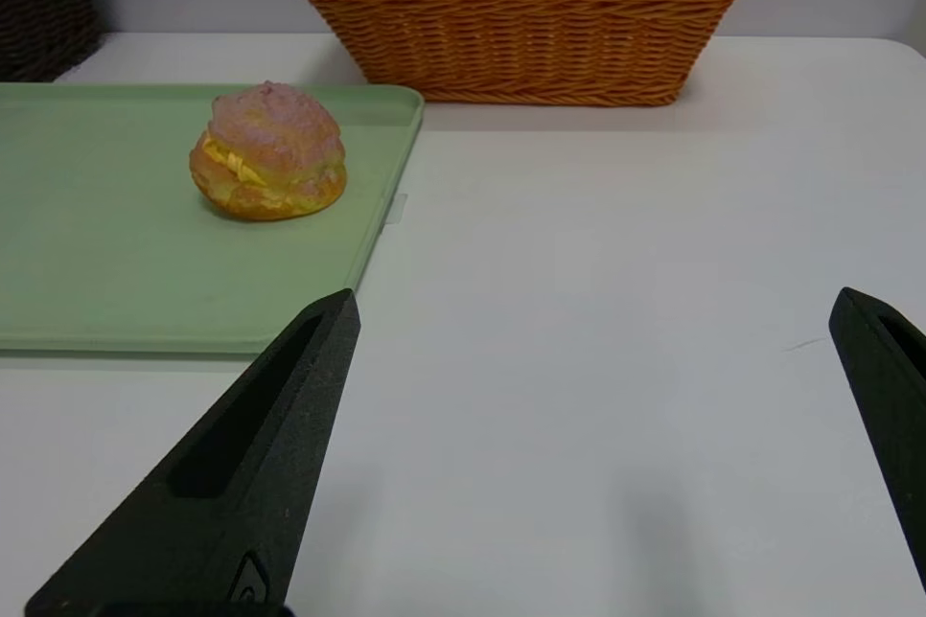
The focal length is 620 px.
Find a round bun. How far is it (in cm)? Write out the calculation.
Location: (267, 167)
Endpoints: (189, 168), (340, 137)
Size in the image = sqrt((340 - 189)^2 + (168 - 137)^2) = 154 px
Physical size ≈ 7.9 cm
Distance = focal length * physical size / size in the image = 620 * 7.9 / 154 = 31.8 cm
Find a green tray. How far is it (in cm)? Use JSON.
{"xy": [84, 258], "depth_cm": 31.2}
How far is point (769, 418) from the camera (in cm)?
23.8
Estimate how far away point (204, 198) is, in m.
0.353
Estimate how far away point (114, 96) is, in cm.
45.0
